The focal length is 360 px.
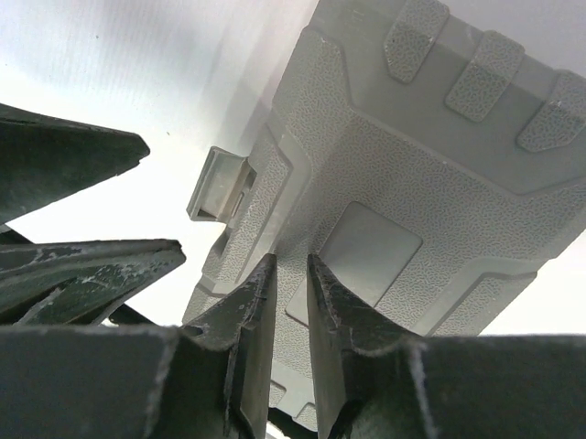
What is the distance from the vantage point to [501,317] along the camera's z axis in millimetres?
187

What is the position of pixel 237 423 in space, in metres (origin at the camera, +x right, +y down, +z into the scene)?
(-0.010, 0.036, 0.063)

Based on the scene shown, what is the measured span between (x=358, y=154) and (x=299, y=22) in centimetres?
7.3

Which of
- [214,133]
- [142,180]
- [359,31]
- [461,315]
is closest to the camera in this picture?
[359,31]

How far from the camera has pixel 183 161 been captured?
19.7cm

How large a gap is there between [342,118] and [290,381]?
13.0 centimetres

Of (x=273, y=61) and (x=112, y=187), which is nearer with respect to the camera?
(x=273, y=61)

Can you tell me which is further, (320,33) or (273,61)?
(273,61)

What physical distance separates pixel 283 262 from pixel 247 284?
0.152 feet

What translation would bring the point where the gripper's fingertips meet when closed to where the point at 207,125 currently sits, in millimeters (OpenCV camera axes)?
(-44, -65, 36)

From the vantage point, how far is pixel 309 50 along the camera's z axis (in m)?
0.119

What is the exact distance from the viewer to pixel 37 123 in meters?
0.132

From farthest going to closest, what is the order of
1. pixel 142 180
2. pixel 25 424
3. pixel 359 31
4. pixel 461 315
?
pixel 142 180 → pixel 461 315 → pixel 359 31 → pixel 25 424

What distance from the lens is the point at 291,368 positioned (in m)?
0.174

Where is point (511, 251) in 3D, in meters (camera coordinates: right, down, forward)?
(0.077, 0.011, 0.127)

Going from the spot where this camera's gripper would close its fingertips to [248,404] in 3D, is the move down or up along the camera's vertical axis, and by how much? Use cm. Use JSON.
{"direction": "down", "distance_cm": 1.7}

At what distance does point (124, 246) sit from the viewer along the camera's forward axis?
11.1 centimetres

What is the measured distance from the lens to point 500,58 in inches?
4.20

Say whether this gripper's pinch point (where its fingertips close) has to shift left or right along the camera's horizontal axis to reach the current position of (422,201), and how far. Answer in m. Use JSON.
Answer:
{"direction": "right", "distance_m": 0.047}

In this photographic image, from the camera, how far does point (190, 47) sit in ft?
0.563

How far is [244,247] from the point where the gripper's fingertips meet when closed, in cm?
2.1

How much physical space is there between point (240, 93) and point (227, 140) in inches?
0.97

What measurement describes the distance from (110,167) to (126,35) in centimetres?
7.1

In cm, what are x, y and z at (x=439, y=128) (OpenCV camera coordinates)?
(4.7, -3.0, 11.6)

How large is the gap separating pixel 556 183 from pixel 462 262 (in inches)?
1.55

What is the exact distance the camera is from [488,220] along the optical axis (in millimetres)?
124

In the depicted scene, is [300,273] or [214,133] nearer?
[300,273]
